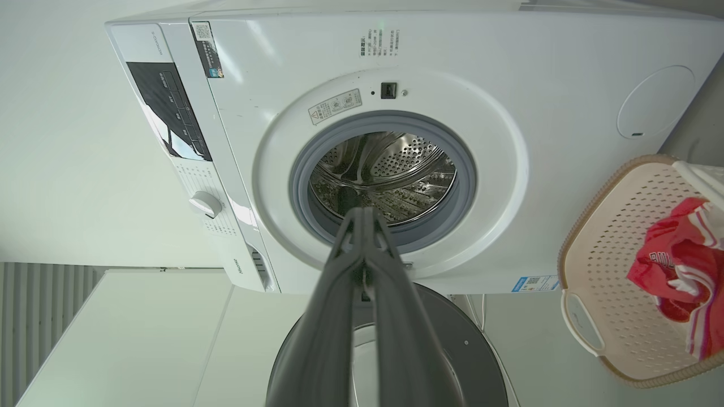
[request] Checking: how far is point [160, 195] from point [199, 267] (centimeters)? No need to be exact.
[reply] Roughly 50 centimeters.
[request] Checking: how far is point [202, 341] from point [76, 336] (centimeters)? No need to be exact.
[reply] Roughly 59 centimeters.
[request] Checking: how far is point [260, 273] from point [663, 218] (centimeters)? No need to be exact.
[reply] Roughly 78 centimeters.
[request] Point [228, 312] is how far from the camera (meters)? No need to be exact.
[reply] About 1.31 meters.
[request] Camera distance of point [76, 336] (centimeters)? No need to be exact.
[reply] 120 centimeters, roughly.
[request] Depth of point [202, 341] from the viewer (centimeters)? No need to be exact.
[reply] 120 centimeters from the camera.
